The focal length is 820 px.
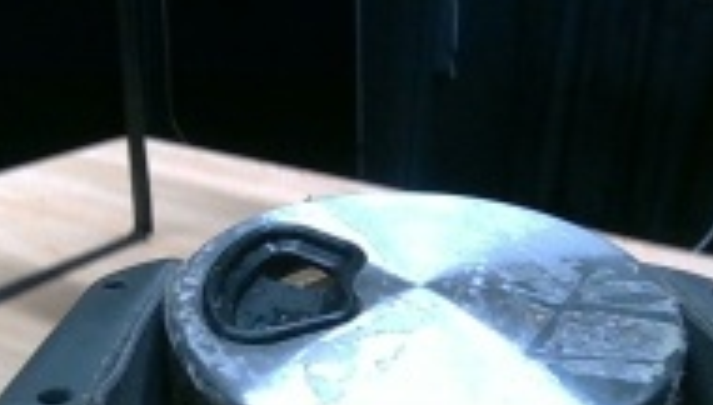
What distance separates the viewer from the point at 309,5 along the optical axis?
4.887 ft

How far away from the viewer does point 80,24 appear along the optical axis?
1.508m

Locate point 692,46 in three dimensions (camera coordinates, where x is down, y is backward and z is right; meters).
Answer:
(-0.361, -1.950, 0.783)

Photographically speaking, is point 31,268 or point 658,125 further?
point 658,125

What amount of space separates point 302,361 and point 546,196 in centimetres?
225.3

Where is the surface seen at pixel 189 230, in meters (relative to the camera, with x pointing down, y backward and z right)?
(0.019, -0.548, -0.113)

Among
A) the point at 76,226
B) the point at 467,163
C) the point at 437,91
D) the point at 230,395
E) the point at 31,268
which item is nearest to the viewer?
the point at 230,395

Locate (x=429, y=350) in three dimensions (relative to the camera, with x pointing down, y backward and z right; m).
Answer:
(0.014, -0.077, 0.007)

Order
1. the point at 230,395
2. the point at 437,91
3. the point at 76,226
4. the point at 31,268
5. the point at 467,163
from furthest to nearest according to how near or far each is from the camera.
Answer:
the point at 467,163 → the point at 437,91 → the point at 76,226 → the point at 31,268 → the point at 230,395

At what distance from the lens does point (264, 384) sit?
7.1 cm

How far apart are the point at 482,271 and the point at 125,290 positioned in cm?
4.0

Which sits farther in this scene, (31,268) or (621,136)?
(621,136)

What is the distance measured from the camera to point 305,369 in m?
0.073

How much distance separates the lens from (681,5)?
6.396 ft

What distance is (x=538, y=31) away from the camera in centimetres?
214.5

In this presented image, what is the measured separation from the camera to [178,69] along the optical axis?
164.3 cm

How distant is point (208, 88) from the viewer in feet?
5.365

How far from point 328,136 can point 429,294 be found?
1498mm

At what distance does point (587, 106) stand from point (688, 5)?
13.01 inches

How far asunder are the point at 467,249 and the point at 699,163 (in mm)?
2063

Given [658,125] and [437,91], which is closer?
[437,91]

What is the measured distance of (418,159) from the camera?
5.613 ft
